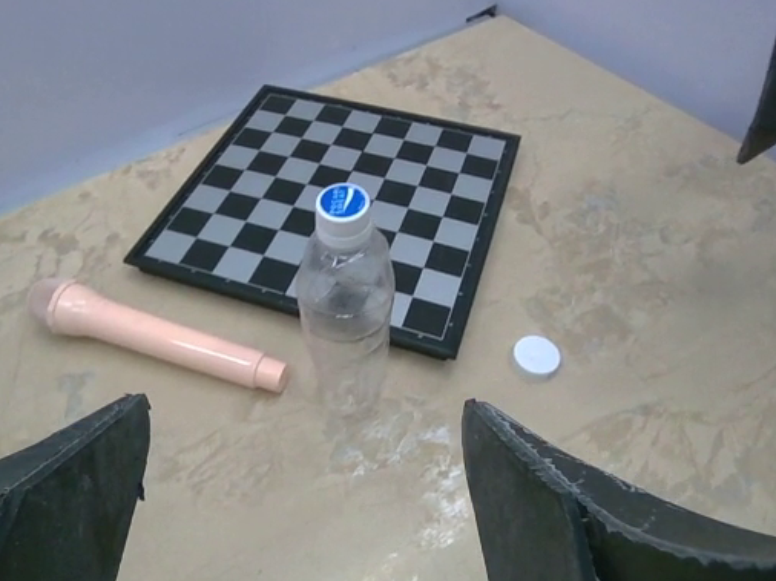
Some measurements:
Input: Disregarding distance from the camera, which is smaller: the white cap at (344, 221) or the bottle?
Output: white cap
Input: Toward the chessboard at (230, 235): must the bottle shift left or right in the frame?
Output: left
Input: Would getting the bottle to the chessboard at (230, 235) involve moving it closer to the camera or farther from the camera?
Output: farther
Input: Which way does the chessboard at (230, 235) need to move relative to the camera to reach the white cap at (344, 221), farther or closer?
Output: closer
